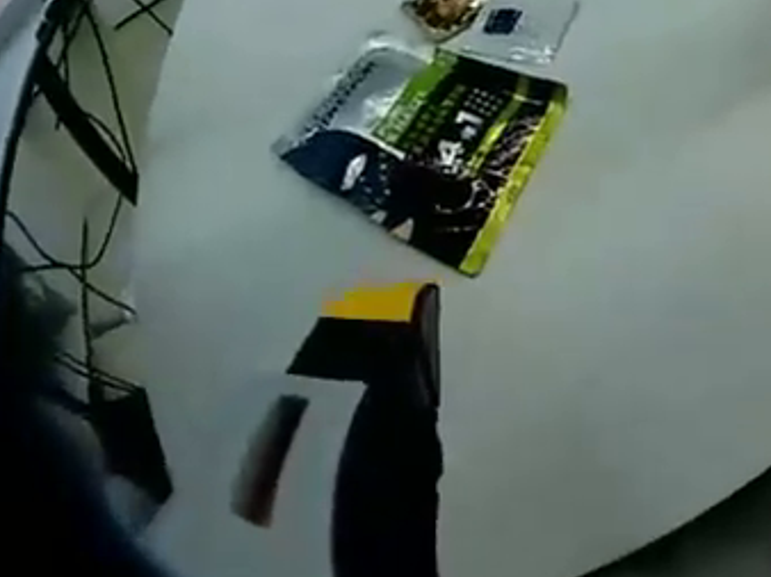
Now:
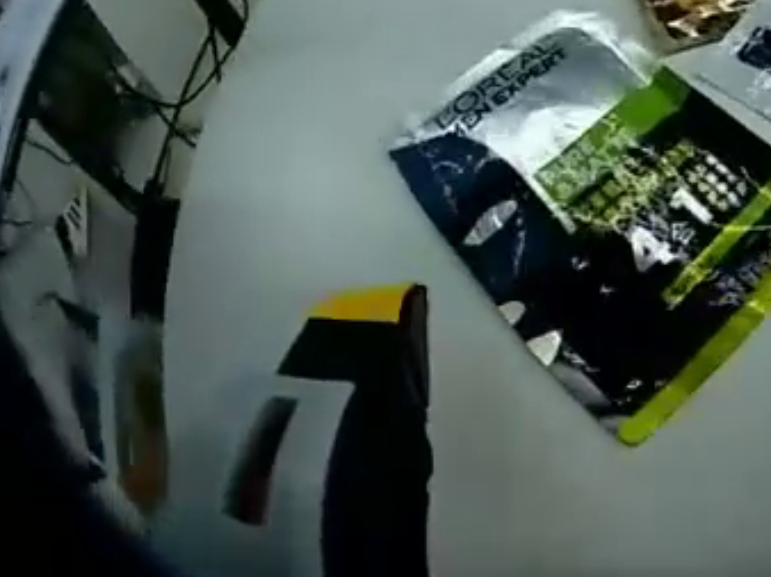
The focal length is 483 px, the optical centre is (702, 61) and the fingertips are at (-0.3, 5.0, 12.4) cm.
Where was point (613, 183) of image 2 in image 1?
[421, 121]
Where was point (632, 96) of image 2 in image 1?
[422, 73]
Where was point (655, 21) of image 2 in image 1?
[428, 27]
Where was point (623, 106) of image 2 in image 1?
[417, 79]
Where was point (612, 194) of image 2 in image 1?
[421, 128]
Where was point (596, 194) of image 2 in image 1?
[412, 132]
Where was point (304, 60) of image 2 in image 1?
[204, 136]
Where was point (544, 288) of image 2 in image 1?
[394, 196]
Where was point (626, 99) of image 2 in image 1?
[418, 75]
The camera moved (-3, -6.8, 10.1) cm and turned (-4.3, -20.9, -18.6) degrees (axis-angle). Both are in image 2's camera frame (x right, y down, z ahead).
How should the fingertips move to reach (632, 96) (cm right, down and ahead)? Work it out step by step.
In image 1: (422, 73)
Lens distortion: too large to triangulate
Depth by eye ≈ 19.9 cm
Right of the camera = (x − centre x) × depth ÷ focal length = (632 − 702) × 19.9 ÷ 483 = -2.9 cm
Down from the camera = (y − centre y) × depth ÷ focal length = (96 − 61) × 19.9 ÷ 483 = 1.4 cm
From the fingertips = (right, down, depth) − fingertips = (-2.9, 1.4, 19.9) − (-0.3, 5.0, 12.4) = (-2.6, -3.6, 7.5) cm
If I closed now, would that point be between the fingertips? no
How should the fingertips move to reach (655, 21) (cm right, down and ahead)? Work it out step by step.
In image 1: (428, 27)
Lens distortion: too large to triangulate
Depth by eye ≈ 22.9 cm
Right of the camera = (x − centre x) × depth ÷ focal length = (655 − 702) × 22.9 ÷ 483 = -2.2 cm
Down from the camera = (y − centre y) × depth ÷ focal length = (21 − 61) × 22.9 ÷ 483 = -1.9 cm
From the fingertips = (right, down, depth) − fingertips = (-2.2, -1.9, 22.9) − (-0.3, 5.0, 12.4) = (-1.9, -6.9, 10.5) cm
If I closed now, would that point be between the fingertips? no
